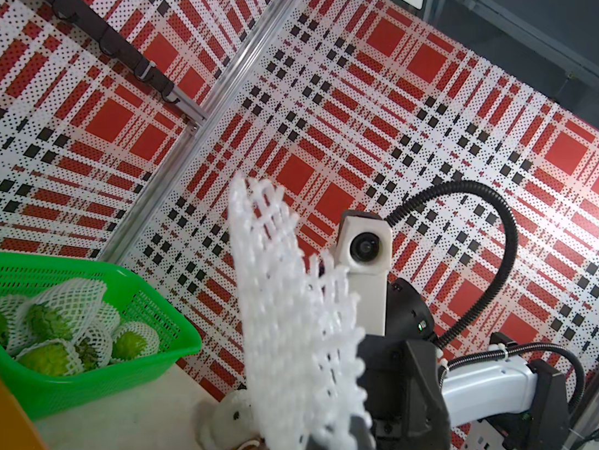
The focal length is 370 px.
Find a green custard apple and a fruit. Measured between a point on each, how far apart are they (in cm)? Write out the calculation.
Green custard apple: at (50, 325), depth ≈ 50.2 cm
Fruit: at (46, 360), depth ≈ 47.7 cm
Difference in the image plane ≈ 3.8 cm
Depth difference = 50.2 − 47.7 = 2.5 cm
Distance = √(difference in the image plane² + depth difference²) = √(3.8² + 2.5²) = 4.5 cm
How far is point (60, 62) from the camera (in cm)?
54.9
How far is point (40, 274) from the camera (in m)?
0.62
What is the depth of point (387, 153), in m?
0.85
